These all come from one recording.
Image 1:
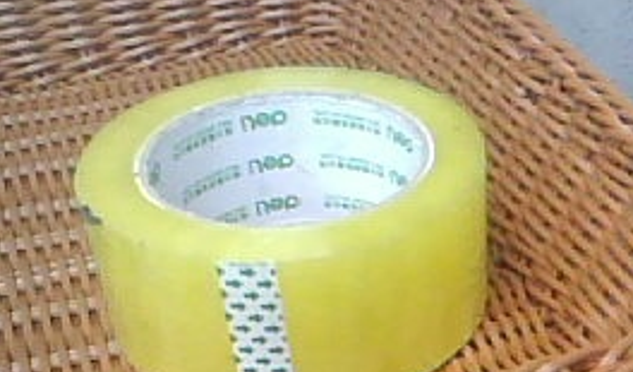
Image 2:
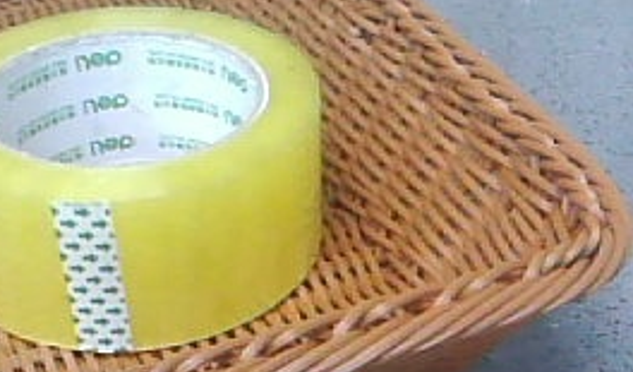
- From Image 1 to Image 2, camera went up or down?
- down
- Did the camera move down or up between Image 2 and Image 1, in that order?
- up
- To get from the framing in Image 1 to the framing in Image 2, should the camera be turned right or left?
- right
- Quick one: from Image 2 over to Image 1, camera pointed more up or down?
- up
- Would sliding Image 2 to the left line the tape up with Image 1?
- no
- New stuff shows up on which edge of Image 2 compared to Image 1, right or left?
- right
